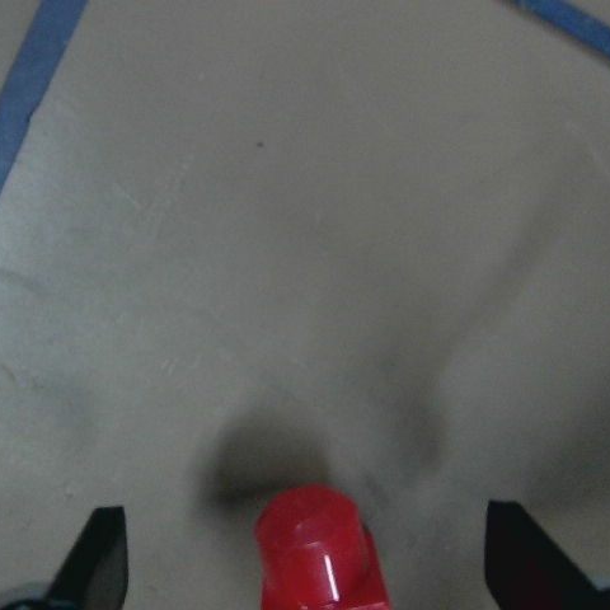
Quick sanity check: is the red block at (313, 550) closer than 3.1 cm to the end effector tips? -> Yes
